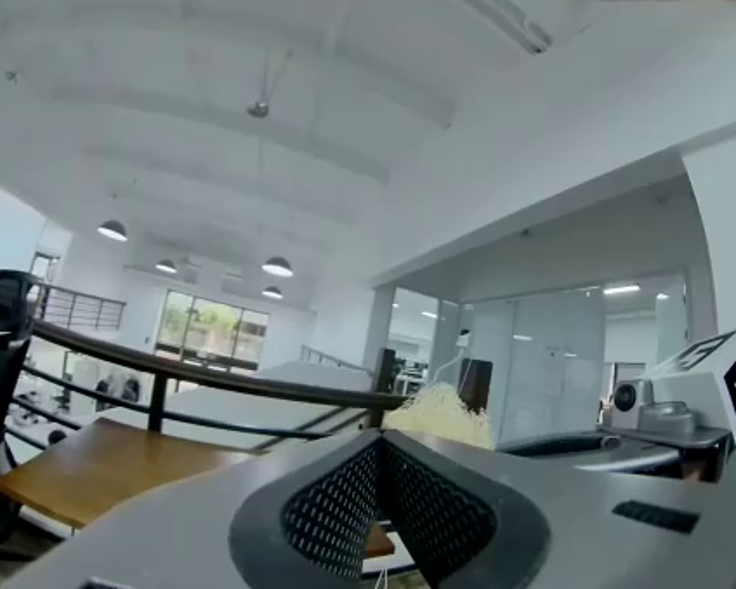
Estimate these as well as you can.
* **greater camera distance (the spot at pixel (585, 245), the spot at pixel (200, 150)):** the spot at pixel (200, 150)
* **distance camera to the spot at pixel (200, 341):** 21.2 ft
* **the spot at pixel (566, 119) or the spot at pixel (580, 247) farther away:** the spot at pixel (580, 247)
* **camera-to-spot at pixel (389, 153) distance:** 10.6 ft
* **distance camera to the spot at pixel (405, 157):** 10.6 ft
